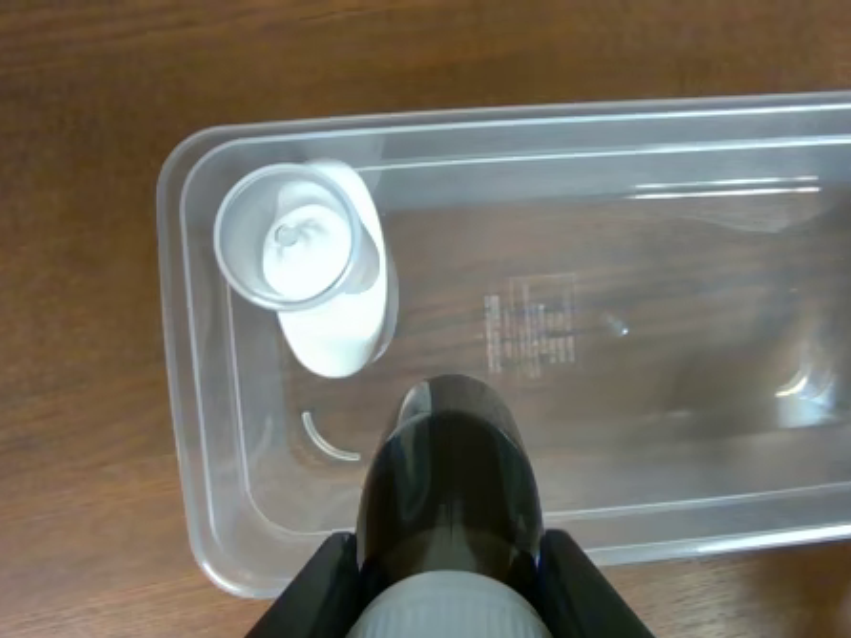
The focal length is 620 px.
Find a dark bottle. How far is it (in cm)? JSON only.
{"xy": [451, 516], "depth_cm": 9.0}
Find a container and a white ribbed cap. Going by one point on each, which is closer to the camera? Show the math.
Container: at (668, 266), depth ≈ 28.4 cm
White ribbed cap: at (447, 633), depth ≈ 6.8 cm
Compare the depths: 6.8 < 28.4
Closer to the camera: white ribbed cap
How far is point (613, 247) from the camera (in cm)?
28.1
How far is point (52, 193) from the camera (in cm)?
26.1
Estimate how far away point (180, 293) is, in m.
0.17
